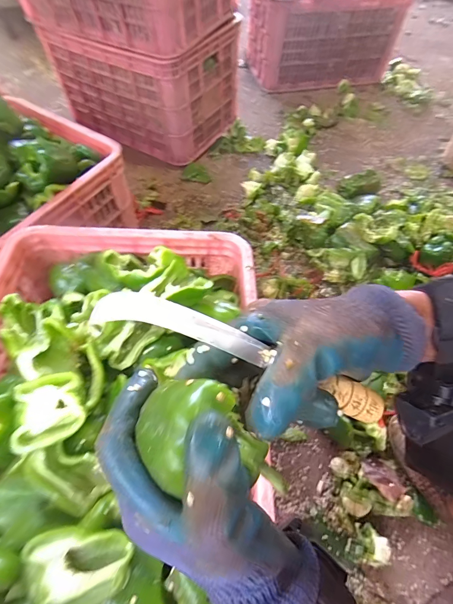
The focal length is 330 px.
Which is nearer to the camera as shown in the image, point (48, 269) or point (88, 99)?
point (48, 269)

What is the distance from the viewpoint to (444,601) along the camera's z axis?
1.668 feet

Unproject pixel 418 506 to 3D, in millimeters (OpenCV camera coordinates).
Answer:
(321, 343, 558)

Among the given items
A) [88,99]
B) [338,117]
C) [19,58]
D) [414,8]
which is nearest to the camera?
[88,99]

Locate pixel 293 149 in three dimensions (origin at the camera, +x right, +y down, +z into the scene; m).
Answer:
(0.217, -0.492, 1.075)

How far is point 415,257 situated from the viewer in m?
0.794

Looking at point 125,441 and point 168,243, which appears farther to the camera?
point 168,243

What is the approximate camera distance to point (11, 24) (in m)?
1.497

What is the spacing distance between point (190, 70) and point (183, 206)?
335mm

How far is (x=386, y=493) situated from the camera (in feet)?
1.796

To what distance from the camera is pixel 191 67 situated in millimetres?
844

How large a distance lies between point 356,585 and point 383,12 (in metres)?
1.620

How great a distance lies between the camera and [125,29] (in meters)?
0.793

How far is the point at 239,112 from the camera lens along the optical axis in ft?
3.760

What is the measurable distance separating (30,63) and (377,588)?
200.1 centimetres

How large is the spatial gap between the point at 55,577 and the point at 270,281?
1.981ft

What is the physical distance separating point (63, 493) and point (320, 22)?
146.0 centimetres

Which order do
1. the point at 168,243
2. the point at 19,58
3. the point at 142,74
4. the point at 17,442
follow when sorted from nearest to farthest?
the point at 17,442 → the point at 168,243 → the point at 142,74 → the point at 19,58

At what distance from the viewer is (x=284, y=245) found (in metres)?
0.873

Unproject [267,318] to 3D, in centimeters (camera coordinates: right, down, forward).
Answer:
(2.7, 1.1, 21.8)

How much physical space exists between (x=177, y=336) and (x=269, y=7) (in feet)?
4.232

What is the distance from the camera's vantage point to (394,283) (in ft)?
2.462
